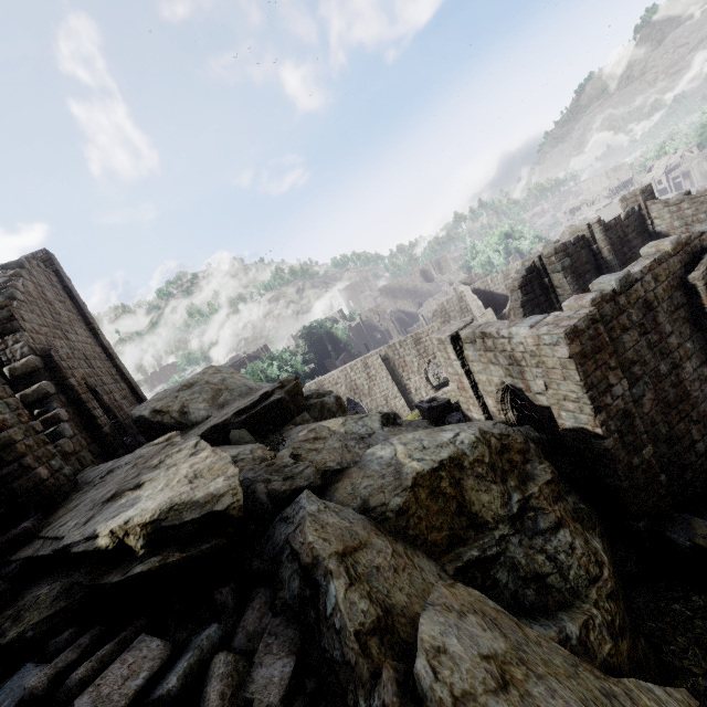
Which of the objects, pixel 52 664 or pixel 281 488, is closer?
pixel 52 664

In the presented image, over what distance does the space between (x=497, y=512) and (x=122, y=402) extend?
59.7 ft

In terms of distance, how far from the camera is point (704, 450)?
10.5 meters

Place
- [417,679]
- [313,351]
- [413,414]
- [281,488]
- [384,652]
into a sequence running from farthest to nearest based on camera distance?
1. [313,351]
2. [413,414]
3. [281,488]
4. [384,652]
5. [417,679]

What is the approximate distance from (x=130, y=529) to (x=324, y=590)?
296 centimetres

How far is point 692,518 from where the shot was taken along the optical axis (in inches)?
352

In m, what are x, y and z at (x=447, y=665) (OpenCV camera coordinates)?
(0.69, 2.29, 2.59)

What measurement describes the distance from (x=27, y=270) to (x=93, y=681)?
60.2 ft

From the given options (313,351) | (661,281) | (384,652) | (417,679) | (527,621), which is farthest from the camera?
(313,351)

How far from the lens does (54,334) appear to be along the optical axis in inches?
571

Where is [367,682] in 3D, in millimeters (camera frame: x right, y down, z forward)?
(116, 2760, 2969)

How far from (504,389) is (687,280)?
19.0ft

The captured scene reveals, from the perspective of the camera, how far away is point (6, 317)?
11.7m

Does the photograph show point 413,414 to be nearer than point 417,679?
No

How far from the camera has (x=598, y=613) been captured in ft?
18.3

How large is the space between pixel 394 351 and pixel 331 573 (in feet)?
90.4

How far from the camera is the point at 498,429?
838 centimetres

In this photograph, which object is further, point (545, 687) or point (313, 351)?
point (313, 351)

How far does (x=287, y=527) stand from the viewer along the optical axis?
546 cm

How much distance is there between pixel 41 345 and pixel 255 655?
13604 millimetres

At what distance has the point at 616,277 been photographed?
925 cm

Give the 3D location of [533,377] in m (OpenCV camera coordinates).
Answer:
(5.26, 0.70, 10.36)

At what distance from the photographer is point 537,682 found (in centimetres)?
297
